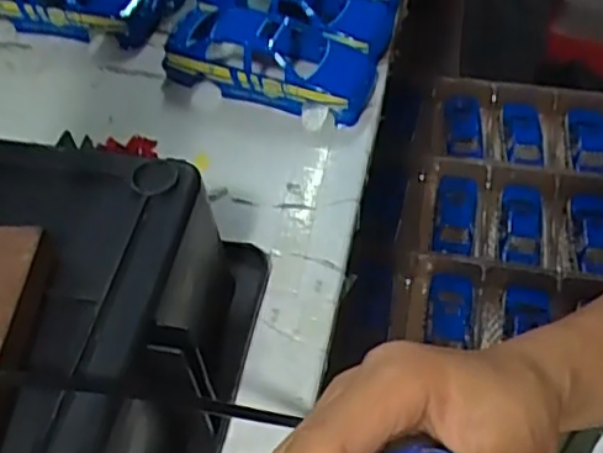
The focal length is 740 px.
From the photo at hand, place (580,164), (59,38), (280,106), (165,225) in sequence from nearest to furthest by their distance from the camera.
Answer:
1. (165,225)
2. (280,106)
3. (59,38)
4. (580,164)

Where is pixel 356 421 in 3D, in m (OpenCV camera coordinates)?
(0.015, 0.054, 0.203)

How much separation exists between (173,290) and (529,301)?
59.5cm

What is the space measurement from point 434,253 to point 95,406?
630mm

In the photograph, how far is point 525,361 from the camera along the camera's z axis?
0.260 metres

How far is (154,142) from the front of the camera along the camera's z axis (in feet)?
1.483

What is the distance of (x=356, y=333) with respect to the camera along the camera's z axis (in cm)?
78.7

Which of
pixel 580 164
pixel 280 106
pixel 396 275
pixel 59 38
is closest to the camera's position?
pixel 280 106

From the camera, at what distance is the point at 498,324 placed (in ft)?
2.648

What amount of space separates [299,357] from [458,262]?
19.87 inches

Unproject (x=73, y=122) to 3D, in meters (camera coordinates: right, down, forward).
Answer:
(-0.144, -0.065, 0.475)

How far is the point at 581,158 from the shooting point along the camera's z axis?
0.972 m

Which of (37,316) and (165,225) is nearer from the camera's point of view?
(37,316)

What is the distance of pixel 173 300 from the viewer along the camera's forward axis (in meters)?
0.290

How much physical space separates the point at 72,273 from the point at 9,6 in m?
0.308

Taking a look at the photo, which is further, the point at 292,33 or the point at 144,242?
the point at 292,33

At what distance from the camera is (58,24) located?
1.674ft

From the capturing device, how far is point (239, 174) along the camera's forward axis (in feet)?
1.424

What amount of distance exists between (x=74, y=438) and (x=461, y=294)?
626mm

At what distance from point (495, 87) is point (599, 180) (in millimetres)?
217

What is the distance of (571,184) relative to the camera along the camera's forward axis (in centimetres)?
92.6

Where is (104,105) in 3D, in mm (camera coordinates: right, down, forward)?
(-126, -77, 480)

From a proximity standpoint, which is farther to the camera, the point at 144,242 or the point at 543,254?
the point at 543,254
